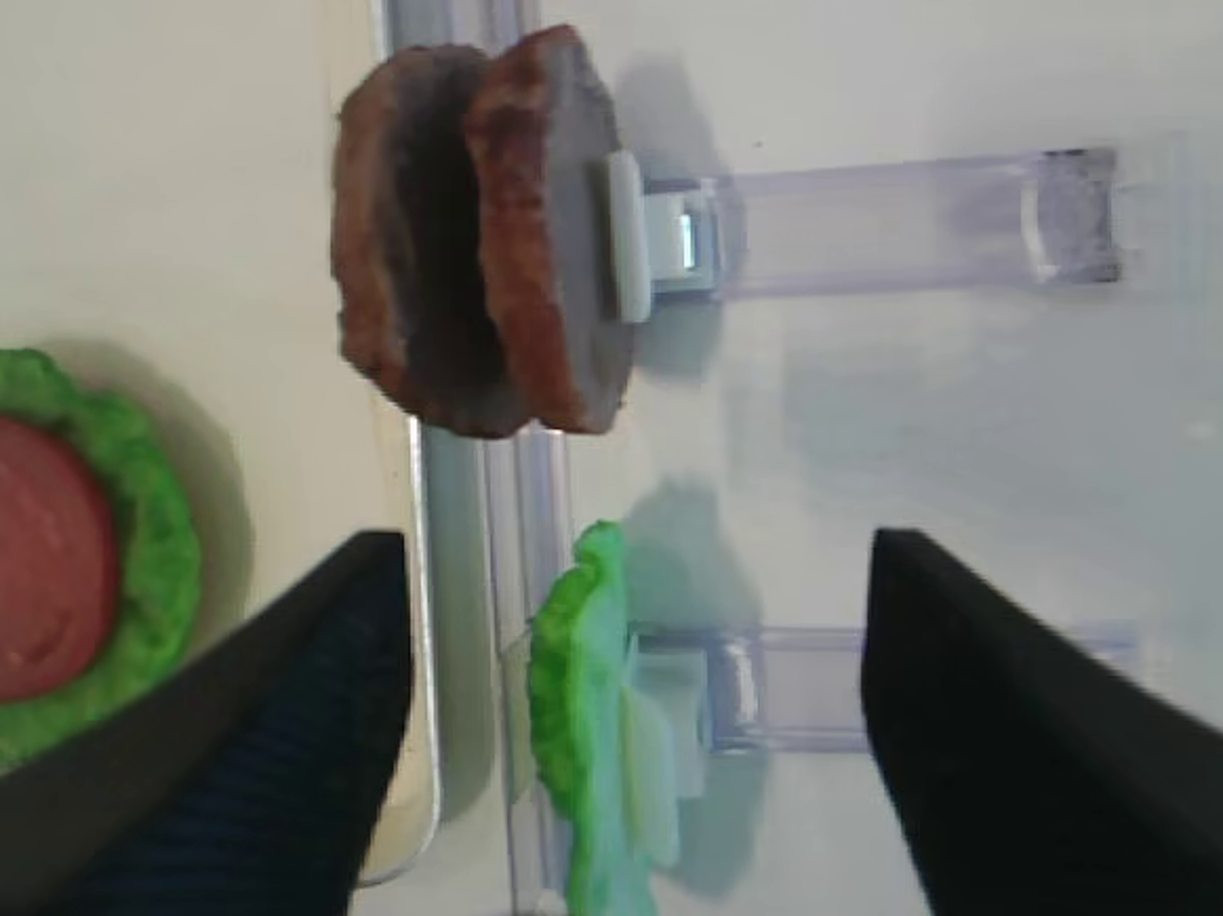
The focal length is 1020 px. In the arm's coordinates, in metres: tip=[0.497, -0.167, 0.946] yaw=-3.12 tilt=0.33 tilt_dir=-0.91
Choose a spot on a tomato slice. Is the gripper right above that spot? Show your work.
Tomato slice: pixel (36, 523)
Where the gripper would land: (750, 409)
Offset right in the picture ≈ -0.192 m
Offset up in the picture ≈ -0.033 m
Picture right, in the arm's axes = (cos(yaw), sin(yaw)) = (cos(-3.12), sin(-3.12)) = (-1.000, -0.022)
Picture up, in the arm's axes = (-sin(yaw), cos(yaw)) = (0.022, -1.000)
Move = offset right * picture right + offset up * picture up = -0.192 * (-1.000, -0.022) + (-0.033) * (0.022, -1.000) = (0.191, 0.037) m
Goal = tip + move = (0.497, -0.167) + (0.191, 0.037) = (0.688, -0.130) m
Distance to move = sqrt(0.191^2 + 0.037^2) = 0.195 m
Lined up (within 0.02 m)? 0.195 >= 0.02, so no
